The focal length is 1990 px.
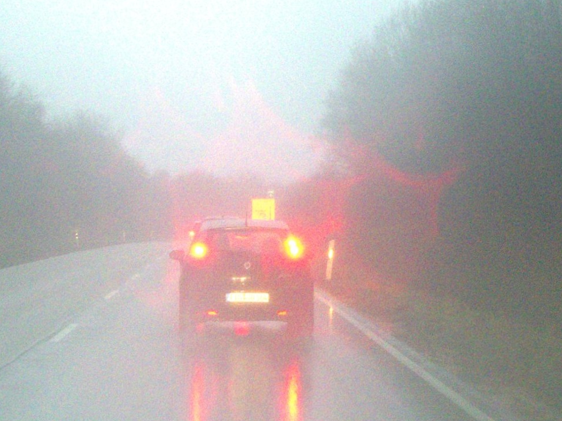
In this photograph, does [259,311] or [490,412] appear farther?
[259,311]

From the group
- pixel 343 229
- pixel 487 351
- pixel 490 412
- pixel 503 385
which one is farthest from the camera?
pixel 343 229

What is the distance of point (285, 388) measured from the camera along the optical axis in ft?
77.1

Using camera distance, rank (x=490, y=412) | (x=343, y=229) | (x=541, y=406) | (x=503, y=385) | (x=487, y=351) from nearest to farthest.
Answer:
(x=490, y=412)
(x=541, y=406)
(x=503, y=385)
(x=487, y=351)
(x=343, y=229)

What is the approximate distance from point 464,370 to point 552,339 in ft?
10.1

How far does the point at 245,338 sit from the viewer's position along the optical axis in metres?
23.4

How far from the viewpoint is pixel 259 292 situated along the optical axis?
2342 cm

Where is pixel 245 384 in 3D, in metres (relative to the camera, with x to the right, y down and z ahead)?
(-0.41, 2.04, 23.37)

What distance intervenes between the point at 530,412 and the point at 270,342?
7966 mm

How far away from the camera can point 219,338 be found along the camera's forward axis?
76.8 ft

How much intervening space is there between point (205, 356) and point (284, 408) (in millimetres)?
1103

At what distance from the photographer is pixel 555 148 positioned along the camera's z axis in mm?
46602

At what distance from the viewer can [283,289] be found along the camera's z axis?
77.0 ft

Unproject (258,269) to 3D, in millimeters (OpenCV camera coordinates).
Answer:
(-268, 695, 23487)

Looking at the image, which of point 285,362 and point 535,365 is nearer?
point 535,365

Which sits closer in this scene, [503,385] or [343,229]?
[503,385]

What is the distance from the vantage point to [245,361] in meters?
23.4

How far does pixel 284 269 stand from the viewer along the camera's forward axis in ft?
77.1

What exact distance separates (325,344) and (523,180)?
23981 millimetres

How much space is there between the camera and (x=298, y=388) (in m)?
23.7

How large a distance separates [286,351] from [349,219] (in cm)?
2398

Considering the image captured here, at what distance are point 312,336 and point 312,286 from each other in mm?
603

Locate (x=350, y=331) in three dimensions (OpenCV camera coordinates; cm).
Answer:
(82, 142, 2347)
